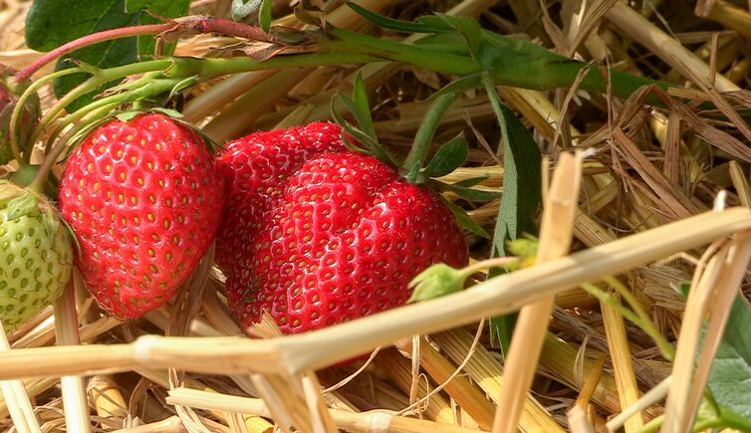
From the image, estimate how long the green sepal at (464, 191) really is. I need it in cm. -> 1.5 cm
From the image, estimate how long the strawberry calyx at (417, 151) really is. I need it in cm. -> 3.8 cm
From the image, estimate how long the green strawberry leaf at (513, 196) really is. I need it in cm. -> 5.3 cm
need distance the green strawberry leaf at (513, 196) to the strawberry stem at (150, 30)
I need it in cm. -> 7.6 cm
